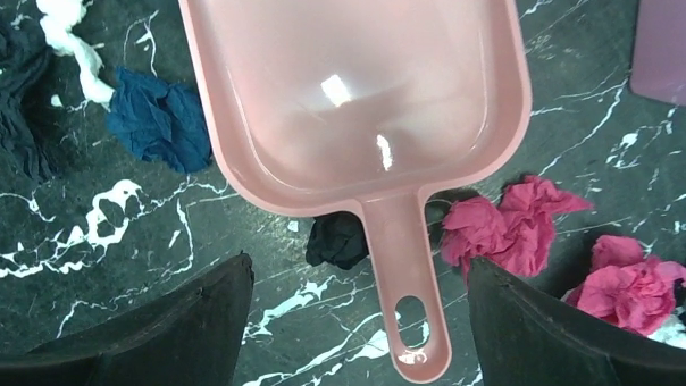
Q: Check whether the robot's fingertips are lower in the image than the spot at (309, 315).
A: no
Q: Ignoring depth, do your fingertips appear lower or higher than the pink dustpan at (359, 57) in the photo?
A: lower
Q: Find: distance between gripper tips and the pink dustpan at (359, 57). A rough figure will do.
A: 11 centimeters
